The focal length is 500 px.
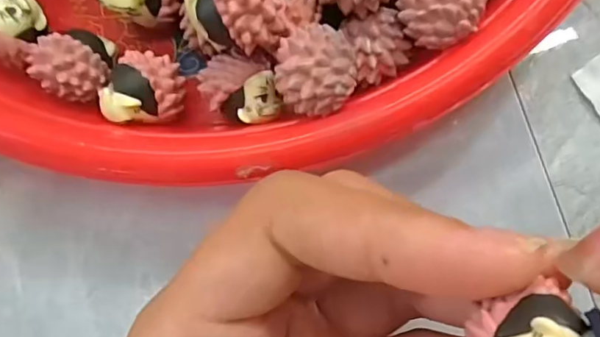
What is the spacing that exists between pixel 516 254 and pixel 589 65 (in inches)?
3.77

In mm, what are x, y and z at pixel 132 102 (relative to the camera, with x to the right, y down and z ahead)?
(-41, -16, 127)

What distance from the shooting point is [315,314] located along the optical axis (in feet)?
0.356

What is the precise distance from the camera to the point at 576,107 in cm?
13.9

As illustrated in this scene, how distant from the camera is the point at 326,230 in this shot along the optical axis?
8.0cm

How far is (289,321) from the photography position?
0.342 ft

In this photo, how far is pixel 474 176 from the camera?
0.460ft

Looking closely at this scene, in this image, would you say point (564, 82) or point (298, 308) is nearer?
point (298, 308)

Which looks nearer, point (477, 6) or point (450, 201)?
point (477, 6)

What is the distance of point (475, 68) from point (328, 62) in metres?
0.034

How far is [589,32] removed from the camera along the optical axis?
0.458ft

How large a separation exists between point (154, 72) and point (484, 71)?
7.9 centimetres

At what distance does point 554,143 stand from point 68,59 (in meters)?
0.131

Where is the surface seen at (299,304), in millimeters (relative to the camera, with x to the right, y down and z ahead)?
(0, 29, 106)

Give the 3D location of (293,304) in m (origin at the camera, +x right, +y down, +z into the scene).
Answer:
(-0.001, 0.029, 0.105)

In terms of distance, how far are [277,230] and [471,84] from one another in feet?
0.201

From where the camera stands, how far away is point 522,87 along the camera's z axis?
0.462 ft

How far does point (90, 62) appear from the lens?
132 mm

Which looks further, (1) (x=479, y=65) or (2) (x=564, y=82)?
(2) (x=564, y=82)

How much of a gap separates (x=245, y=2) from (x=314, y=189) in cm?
4.8

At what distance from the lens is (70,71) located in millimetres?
130
